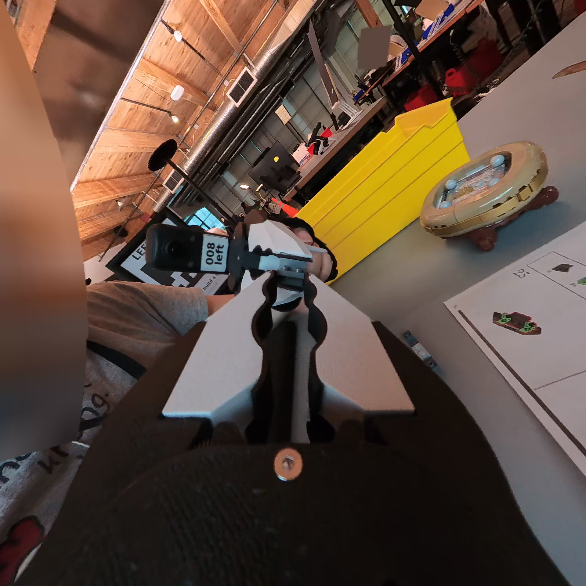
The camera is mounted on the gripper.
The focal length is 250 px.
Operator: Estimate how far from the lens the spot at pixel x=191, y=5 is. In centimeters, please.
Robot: 364.4
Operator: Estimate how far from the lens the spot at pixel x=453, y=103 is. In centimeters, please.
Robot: 300.1
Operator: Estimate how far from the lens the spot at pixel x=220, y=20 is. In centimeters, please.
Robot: 387.5
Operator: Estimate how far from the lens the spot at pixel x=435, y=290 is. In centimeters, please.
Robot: 24.9
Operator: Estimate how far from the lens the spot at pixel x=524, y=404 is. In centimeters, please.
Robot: 14.1
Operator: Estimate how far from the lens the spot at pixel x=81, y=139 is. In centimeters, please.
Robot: 241.6
